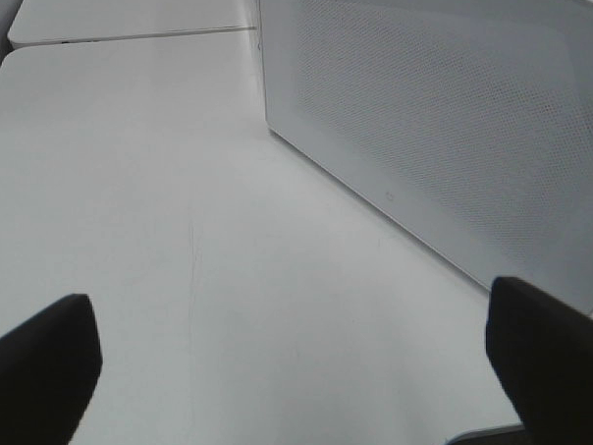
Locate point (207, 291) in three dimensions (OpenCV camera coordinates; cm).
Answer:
(-7.4, 5.7, 40.4)

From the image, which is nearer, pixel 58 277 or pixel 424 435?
pixel 424 435

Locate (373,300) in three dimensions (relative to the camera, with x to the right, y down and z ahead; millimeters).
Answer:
(62, 62, 394)

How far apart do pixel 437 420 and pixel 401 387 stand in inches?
1.21

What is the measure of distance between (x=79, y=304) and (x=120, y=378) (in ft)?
0.906

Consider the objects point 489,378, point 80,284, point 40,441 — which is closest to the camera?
point 40,441

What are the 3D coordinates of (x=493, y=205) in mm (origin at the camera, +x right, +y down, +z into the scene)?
(136, -12, 336)

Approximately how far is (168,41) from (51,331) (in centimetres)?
63.2

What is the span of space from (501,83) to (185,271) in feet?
0.928

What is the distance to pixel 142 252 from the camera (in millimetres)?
432

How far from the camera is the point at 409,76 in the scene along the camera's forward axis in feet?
1.092

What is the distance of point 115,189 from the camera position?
1.587 ft

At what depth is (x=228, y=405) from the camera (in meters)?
0.345

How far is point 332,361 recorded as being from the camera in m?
0.363

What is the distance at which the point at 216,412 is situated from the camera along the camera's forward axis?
34.3 centimetres

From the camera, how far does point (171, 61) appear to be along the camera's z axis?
0.626m

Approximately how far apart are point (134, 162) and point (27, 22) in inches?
14.82

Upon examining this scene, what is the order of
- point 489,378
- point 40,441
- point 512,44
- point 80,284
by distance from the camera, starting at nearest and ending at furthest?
point 40,441 → point 512,44 → point 489,378 → point 80,284

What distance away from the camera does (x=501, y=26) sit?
26.2 cm

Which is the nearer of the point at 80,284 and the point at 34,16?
the point at 80,284

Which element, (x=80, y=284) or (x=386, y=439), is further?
(x=80, y=284)

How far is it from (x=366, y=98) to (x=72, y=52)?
46.5 cm

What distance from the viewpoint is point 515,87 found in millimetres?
275
